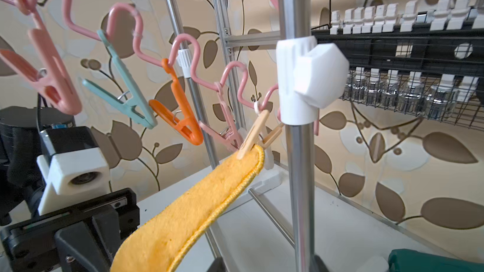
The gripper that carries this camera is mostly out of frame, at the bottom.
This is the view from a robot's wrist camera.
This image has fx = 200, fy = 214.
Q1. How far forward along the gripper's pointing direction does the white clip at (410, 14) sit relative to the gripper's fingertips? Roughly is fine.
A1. 8 inches ahead.

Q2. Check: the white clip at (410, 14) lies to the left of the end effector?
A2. No

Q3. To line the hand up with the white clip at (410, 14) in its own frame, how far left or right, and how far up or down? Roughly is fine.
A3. Move 6 inches right and 5 inches up.

